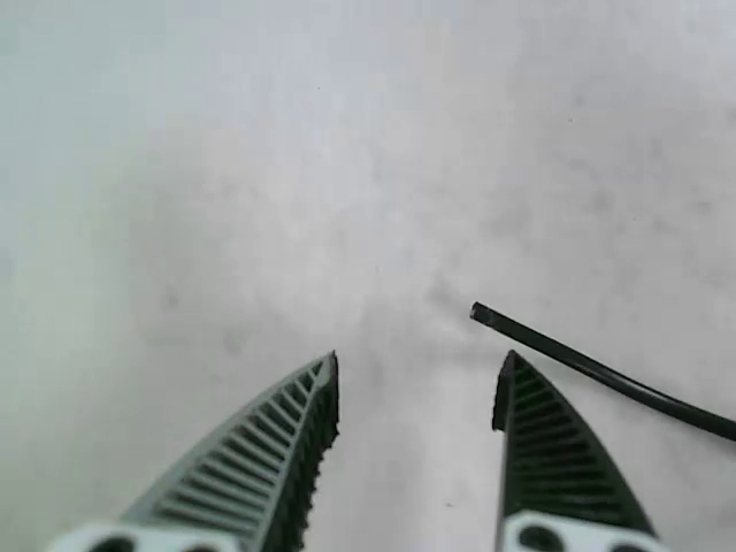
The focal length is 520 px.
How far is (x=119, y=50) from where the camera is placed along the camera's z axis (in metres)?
0.227

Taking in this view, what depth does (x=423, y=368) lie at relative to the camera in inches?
6.43

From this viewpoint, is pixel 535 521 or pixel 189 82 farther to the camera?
pixel 189 82

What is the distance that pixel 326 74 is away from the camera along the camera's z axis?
0.200 meters

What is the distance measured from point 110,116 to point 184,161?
4.4 cm

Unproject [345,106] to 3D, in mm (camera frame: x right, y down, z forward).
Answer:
(-8, -63, 194)

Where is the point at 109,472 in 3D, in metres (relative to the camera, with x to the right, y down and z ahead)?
(-0.088, 0.067, 0.178)

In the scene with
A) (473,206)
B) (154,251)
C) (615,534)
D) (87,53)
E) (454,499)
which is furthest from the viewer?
(87,53)

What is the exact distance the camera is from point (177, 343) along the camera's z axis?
0.606 feet

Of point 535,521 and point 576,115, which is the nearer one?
point 535,521

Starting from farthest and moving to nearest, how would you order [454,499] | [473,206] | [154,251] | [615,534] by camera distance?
1. [154,251]
2. [473,206]
3. [454,499]
4. [615,534]

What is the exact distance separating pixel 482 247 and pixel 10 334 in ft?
0.596

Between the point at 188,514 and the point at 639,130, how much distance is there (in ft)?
0.545

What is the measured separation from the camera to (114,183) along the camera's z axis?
20.9 cm

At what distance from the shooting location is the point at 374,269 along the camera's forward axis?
0.574 ft

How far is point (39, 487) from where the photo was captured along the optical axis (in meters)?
0.183

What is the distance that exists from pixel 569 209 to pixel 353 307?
76 mm

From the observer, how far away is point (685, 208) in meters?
0.158

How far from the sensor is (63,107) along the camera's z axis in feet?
0.741

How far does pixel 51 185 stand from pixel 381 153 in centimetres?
14.0

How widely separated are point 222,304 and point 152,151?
7.3 centimetres

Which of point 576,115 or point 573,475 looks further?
point 576,115

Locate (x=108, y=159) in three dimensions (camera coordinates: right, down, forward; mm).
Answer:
(-106, -48, 213)
